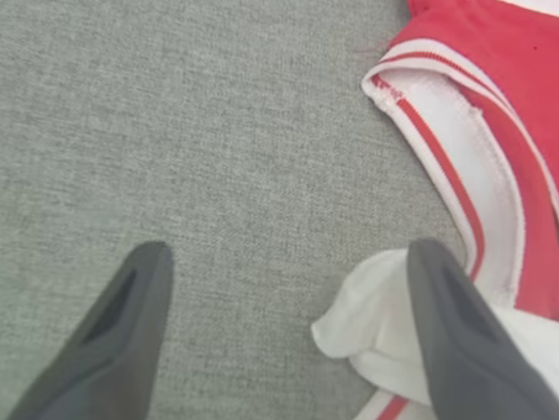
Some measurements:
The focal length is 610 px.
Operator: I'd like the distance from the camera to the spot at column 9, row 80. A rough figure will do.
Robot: That's 18cm.
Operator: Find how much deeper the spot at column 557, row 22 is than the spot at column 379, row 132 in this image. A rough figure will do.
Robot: The gap is 4cm.
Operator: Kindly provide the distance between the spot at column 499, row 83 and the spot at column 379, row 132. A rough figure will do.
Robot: Estimated: 5cm.
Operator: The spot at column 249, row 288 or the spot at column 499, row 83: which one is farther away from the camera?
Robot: I'd go with the spot at column 499, row 83.
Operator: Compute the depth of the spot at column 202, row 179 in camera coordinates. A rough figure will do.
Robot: About 18cm.
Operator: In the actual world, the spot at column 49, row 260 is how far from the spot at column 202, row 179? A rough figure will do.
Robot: Best guess: 5cm.
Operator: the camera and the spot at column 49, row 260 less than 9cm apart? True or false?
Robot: false
